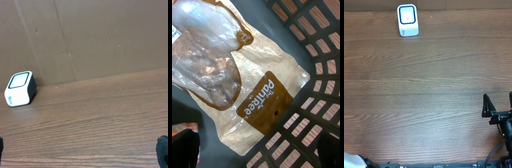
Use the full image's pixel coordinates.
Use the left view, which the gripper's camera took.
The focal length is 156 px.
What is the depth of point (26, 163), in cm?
32.4
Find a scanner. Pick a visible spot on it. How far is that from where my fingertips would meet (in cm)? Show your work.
Where the fingertips would meet: pixel (82, 143), depth ≈ 9.5 cm
Scanner: pixel (20, 88), depth ≈ 54.8 cm
Forward = object depth − fingertip depth = 54.8 − 9.5 = 45.3 cm
Right of the fingertips ≈ -21.7 cm
Down from the fingertips ≈ -2.3 cm
Straight-line distance = √(forward² + right² + down²) = √(45.3² + (-21.7)² + (-2.3)²) = 50.3 cm
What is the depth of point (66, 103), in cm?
51.1
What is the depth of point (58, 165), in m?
0.300
